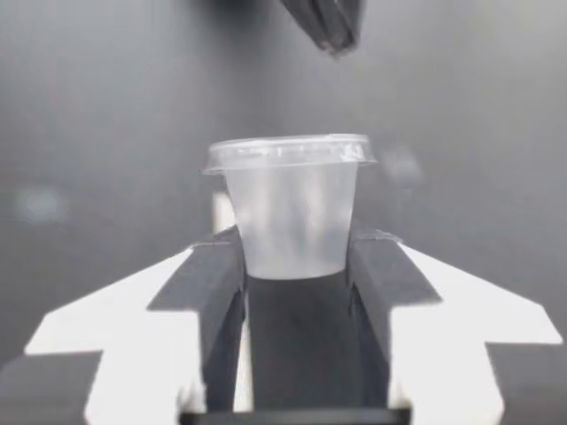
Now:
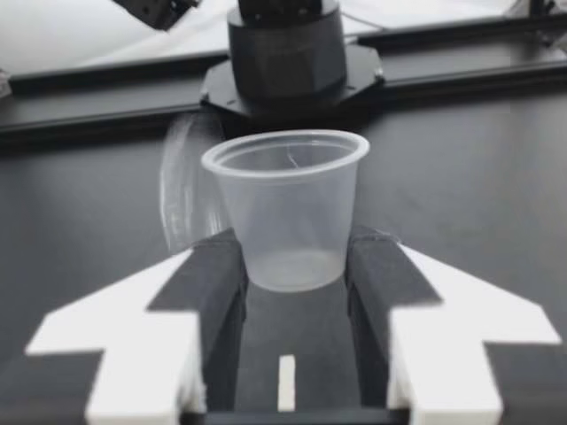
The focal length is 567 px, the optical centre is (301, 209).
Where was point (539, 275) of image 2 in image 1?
[476, 110]
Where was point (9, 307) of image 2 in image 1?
out of view
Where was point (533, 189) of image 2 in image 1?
[478, 19]
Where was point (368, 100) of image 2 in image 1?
out of view
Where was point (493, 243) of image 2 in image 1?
[434, 76]
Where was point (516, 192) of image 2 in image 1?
[461, 22]
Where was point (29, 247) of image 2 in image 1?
out of view
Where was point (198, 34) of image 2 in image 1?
out of view
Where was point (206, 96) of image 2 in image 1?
out of view
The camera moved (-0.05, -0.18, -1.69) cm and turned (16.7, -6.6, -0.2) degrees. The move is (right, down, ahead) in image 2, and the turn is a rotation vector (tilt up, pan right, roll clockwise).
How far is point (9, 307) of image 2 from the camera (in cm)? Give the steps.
Same point in image 1: out of view, so can't triangulate
Estimated depth ≈ 40.4 cm
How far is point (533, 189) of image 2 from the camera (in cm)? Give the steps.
Same point in image 1: (478, 19)
Lens distortion: small
Without the rotation = (478, 19) rotated by (-16.7, 6.6, 0.2) degrees = (542, 188)
Shift in x = 542 − 533 = 9 px, too small to triangulate
Estimated depth ≈ 43.6 cm
